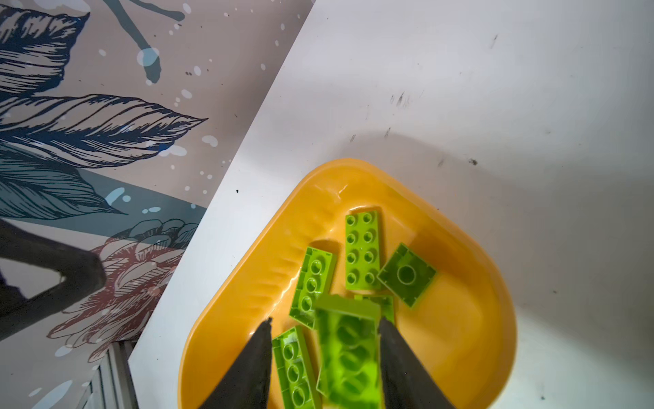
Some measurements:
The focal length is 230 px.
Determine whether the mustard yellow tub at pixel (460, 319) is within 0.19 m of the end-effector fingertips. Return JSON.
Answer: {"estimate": true}
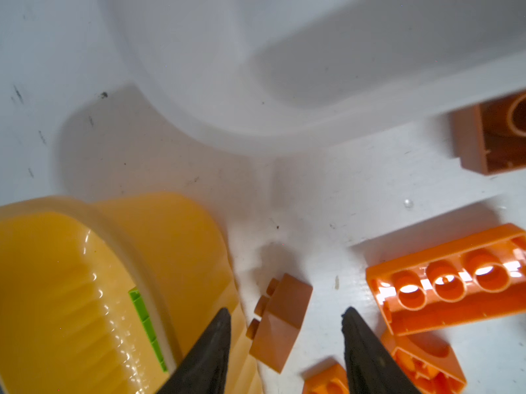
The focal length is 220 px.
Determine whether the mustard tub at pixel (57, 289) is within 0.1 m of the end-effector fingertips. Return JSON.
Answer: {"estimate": false}
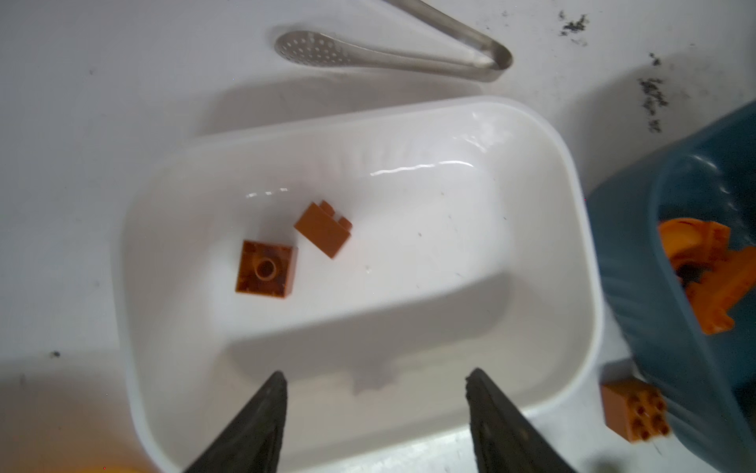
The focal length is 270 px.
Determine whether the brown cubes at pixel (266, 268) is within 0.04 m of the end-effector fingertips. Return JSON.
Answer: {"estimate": false}
